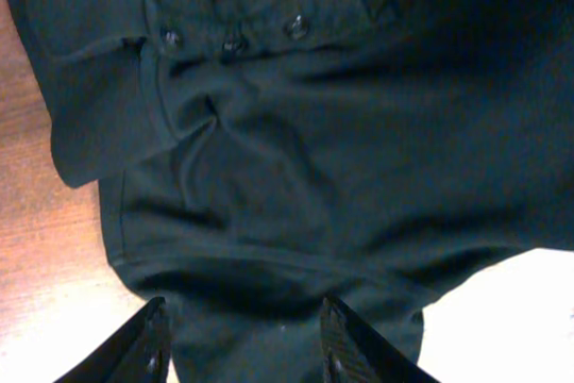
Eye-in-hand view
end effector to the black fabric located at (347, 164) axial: 12.1 cm
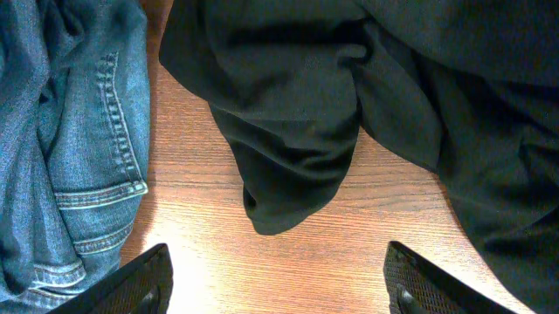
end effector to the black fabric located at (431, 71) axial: 12.7 cm
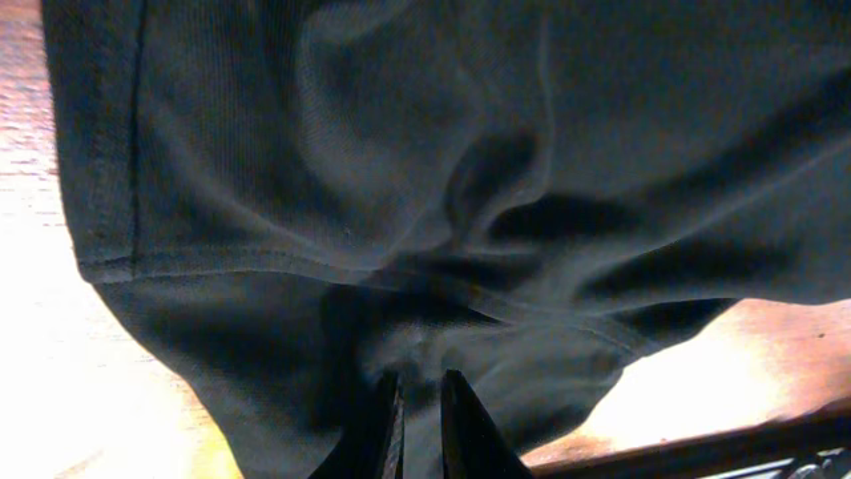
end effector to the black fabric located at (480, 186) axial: 5.1 cm
